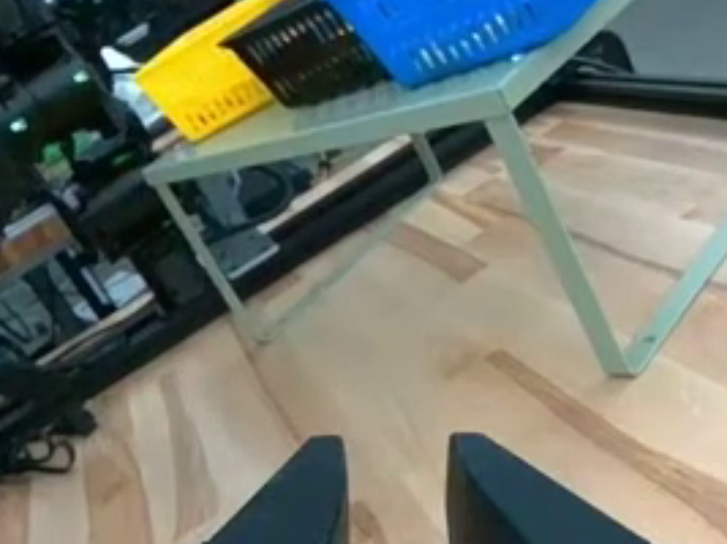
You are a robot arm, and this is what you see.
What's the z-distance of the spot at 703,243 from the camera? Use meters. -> 0.557 meters
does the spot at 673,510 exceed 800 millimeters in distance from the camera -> no
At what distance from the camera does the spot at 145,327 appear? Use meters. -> 0.818 meters
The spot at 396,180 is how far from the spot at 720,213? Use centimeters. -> 38.3 centimeters
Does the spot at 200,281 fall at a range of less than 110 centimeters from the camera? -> yes
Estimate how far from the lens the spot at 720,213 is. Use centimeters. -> 57.7 centimeters
